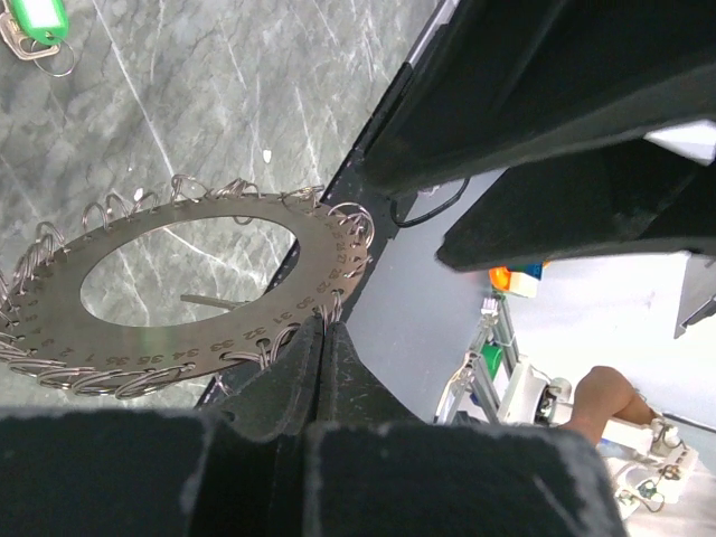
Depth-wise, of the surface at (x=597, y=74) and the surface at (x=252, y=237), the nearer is the surface at (x=597, y=74).
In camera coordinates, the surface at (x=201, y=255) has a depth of 33 centimetres.
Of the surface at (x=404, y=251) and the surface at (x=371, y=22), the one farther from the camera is the surface at (x=404, y=251).
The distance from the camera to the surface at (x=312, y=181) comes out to 41 centimetres.
